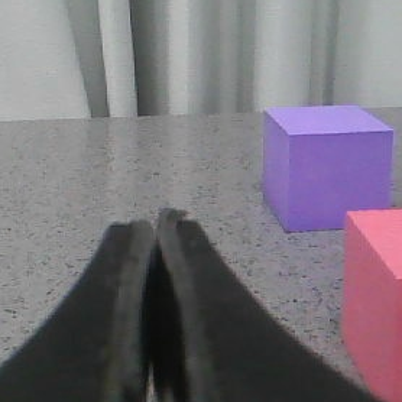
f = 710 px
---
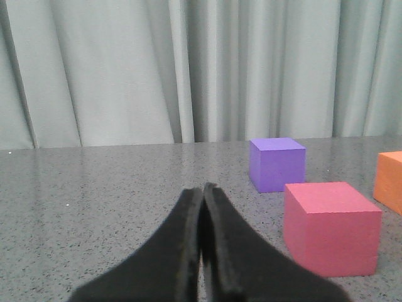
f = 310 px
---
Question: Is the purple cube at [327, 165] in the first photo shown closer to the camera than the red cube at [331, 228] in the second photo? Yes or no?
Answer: no

